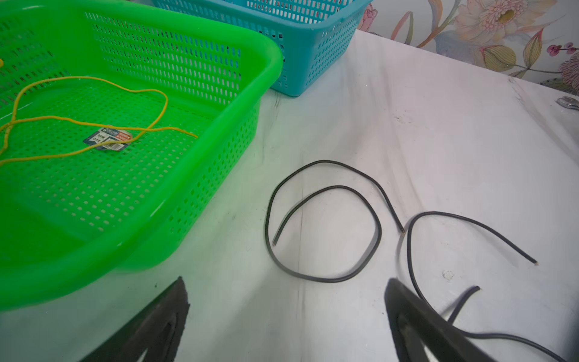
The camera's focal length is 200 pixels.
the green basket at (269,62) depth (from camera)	7.4 inches
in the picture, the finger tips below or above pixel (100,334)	above
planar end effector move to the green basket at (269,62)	0.6 inches to the left, 3.6 inches up
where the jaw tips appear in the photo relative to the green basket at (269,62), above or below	below
